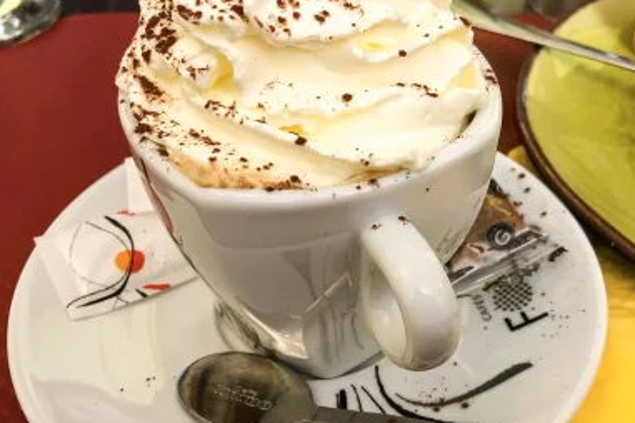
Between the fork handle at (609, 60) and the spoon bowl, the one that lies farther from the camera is the fork handle.
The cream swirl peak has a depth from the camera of twenty-nine centimetres.
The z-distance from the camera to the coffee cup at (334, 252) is twenty-eight centimetres.
